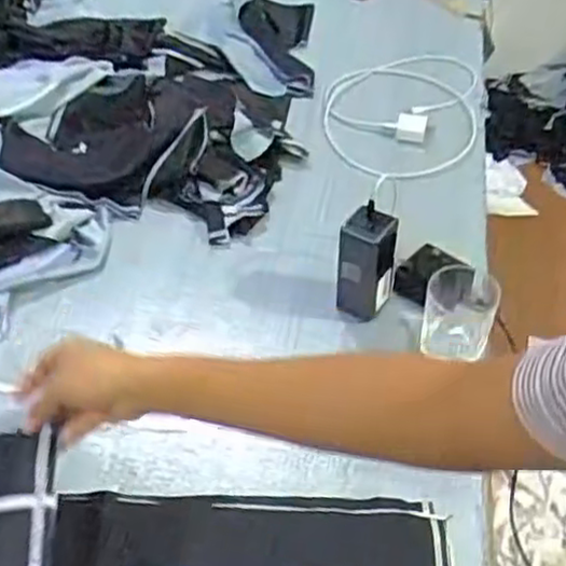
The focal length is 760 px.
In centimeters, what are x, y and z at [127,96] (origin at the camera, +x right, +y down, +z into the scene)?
(-22.5, -27.0, 116.3)

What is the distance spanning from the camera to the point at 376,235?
0.843m

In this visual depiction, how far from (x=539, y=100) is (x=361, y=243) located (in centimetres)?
178.2

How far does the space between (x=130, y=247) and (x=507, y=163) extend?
5.253 ft

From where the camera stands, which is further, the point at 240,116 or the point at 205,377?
the point at 240,116

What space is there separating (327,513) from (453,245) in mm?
607

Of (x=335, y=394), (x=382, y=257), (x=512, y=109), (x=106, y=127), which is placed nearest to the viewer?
(x=335, y=394)

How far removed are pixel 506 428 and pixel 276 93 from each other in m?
0.941

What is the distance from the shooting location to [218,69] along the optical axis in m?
1.306

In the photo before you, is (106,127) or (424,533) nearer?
(424,533)

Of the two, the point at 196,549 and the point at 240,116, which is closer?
the point at 196,549

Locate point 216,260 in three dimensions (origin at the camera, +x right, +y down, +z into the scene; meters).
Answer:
(-0.086, -0.028, 1.009)

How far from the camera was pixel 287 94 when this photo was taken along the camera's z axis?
1.260m

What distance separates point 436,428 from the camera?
450 millimetres

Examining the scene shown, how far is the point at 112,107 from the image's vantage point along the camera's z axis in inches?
45.47

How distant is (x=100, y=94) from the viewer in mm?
1165

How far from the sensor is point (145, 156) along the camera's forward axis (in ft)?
3.638

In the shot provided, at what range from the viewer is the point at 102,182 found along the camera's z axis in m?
1.086

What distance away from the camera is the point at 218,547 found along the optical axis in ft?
2.347

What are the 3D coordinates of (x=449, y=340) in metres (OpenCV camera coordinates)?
(0.194, 0.066, 0.878)

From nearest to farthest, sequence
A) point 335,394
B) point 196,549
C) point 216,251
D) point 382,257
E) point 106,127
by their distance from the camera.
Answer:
point 335,394, point 196,549, point 382,257, point 216,251, point 106,127

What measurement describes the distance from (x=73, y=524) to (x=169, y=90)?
70.7 centimetres

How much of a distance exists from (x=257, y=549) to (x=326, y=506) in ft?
0.261
